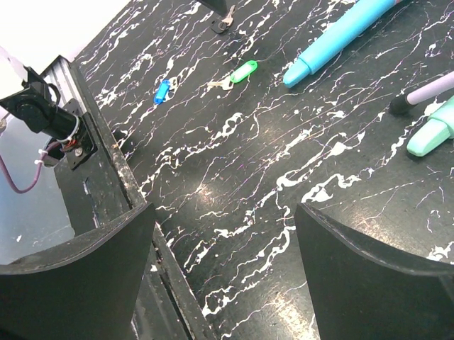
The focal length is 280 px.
Input: How far ahead of the fingertips is the metal key seen at 225,84, measured along the gripper's pointing direction in millimeters? No need to be exact. Reply in plain English.
Output: That'd be 322 mm.
Input: How far ahead of the fingertips is the green key seen at 251,65, measured along the gripper's pointing direction in millimeters? No need to be exact. Reply in plain English.
Output: That'd be 335 mm.
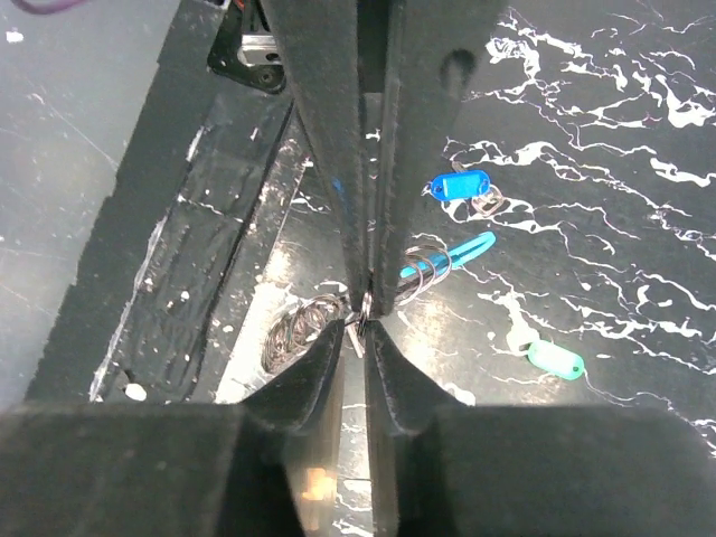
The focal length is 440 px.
Input: How far ahead of the fingertips is the small blue key seen at 463,185, measured along the gripper's pointing direction in millimeters? No need to be exact. Reply in plain English.
Output: That'd be 213 mm.
Input: How far ahead of the fingertips is the green key seen at 545,355, measured along the gripper's pointing direction in millimeters? No need to be exact. Reply in plain English.
Output: That'd be 100 mm.
